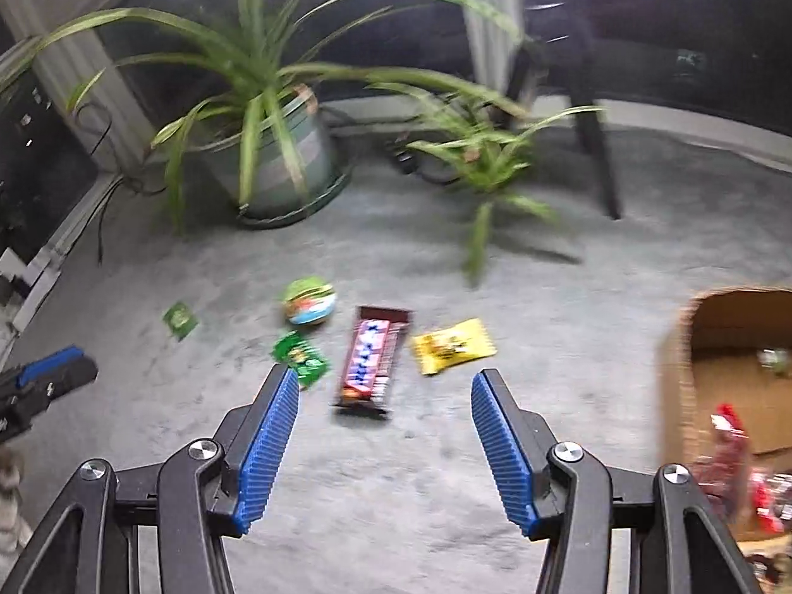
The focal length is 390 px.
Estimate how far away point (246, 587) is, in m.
0.186
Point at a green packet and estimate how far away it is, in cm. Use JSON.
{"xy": [300, 356], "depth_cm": 28.4}
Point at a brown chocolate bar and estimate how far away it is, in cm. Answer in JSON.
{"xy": [370, 360], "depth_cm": 25.1}
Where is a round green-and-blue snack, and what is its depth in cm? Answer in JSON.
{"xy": [309, 302], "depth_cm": 29.6}
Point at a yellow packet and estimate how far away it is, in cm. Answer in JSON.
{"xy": [452, 344], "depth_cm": 25.3}
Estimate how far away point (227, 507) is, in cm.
6.3
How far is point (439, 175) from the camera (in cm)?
37.3
